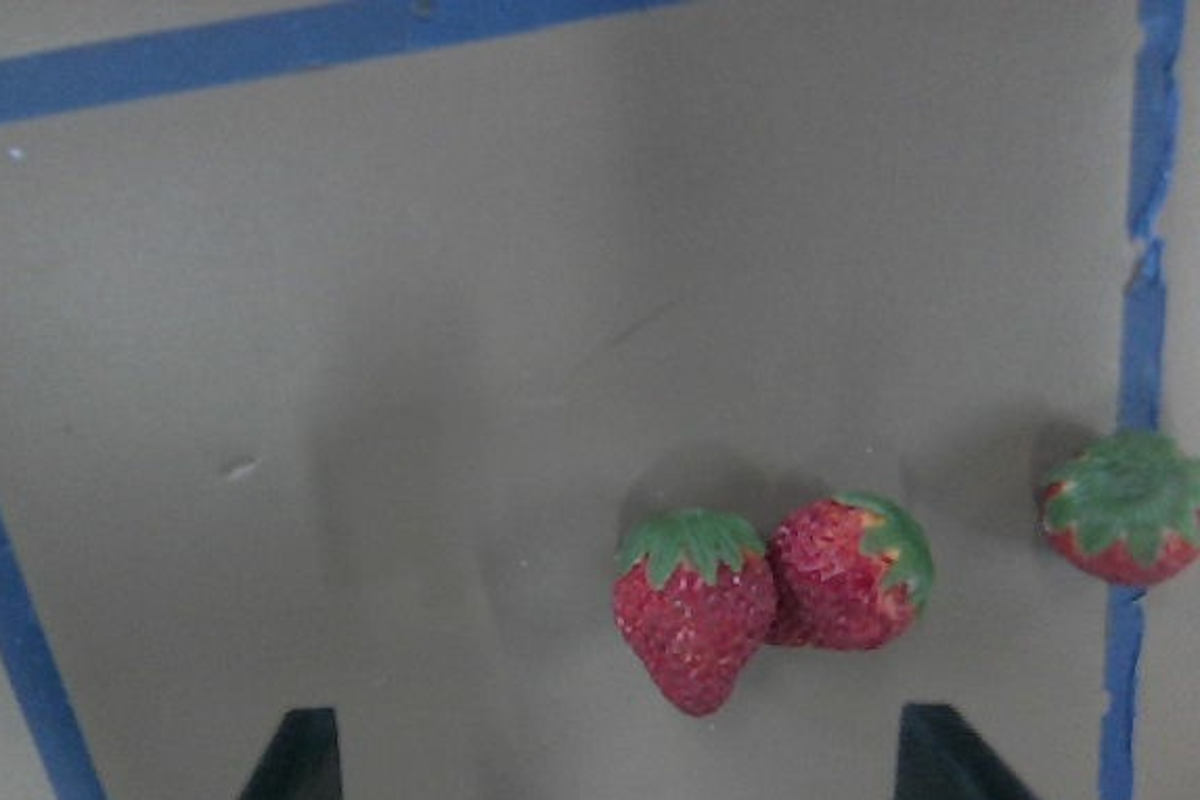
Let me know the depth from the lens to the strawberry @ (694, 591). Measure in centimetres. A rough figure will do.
I'd say 18 cm.
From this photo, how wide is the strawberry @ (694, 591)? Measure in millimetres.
Around 30 mm across.
